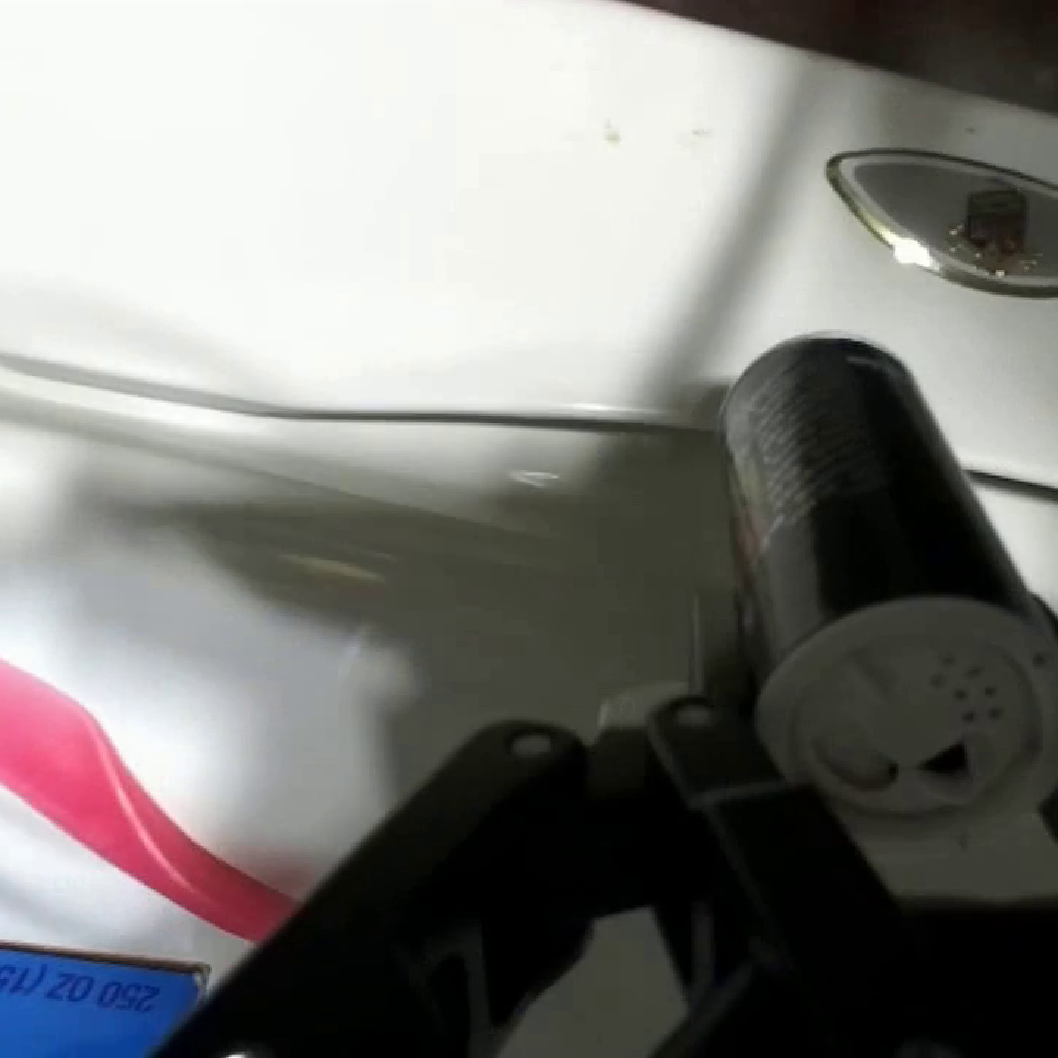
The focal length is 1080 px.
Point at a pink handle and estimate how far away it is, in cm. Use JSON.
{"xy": [30, 736], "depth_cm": 25.3}
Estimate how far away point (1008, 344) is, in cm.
28.3
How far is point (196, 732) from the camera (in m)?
0.267
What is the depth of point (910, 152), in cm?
28.8
